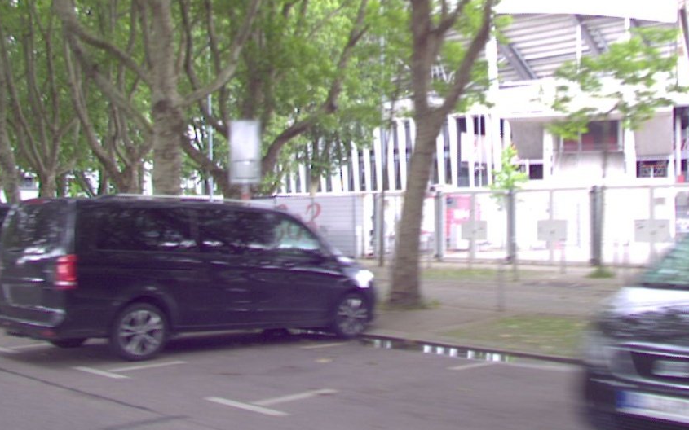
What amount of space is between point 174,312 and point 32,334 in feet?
5.08

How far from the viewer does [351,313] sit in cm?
1194

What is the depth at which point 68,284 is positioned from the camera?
9.03m

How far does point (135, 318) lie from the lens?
9518mm

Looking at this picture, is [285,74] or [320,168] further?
[320,168]

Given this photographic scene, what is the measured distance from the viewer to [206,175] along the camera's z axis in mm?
29317

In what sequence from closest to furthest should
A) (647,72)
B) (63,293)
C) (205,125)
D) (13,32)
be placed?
(63,293)
(647,72)
(205,125)
(13,32)

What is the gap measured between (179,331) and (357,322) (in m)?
3.00

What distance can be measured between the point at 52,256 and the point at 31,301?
0.67m

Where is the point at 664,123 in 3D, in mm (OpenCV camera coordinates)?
(27941, -7824, 69095)

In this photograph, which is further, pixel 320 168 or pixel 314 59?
pixel 320 168

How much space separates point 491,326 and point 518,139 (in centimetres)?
6472

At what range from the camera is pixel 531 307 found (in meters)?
14.4

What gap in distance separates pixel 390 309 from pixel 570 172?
62.7 m

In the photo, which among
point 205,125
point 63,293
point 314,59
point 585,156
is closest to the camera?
point 63,293

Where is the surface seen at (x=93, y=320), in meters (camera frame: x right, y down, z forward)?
(-2.71, 1.12, 9.10)

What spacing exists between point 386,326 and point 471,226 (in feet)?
53.1

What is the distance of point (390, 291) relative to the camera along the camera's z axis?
46.0ft

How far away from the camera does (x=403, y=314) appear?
44.4 ft

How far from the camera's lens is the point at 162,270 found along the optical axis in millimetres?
9792

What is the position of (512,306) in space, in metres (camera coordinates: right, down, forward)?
(3.06, 1.63, 14.62)

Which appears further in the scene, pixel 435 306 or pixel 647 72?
pixel 647 72

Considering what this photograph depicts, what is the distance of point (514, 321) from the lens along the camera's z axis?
42.3 feet
